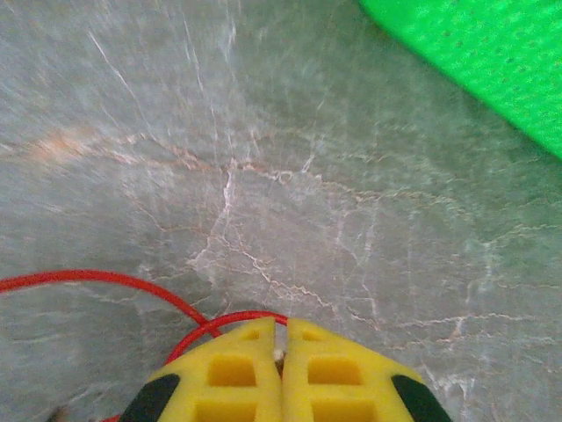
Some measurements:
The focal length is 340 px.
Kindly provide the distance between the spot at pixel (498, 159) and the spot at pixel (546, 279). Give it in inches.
3.1 inches.
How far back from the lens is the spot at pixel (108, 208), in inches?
4.8 inches.
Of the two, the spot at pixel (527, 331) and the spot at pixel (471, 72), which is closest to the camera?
The spot at pixel (471, 72).
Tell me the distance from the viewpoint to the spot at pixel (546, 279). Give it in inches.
8.0 inches.
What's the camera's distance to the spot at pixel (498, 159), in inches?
7.7 inches.
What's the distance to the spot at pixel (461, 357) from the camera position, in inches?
6.9 inches.
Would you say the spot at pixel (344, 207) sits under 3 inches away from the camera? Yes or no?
No.
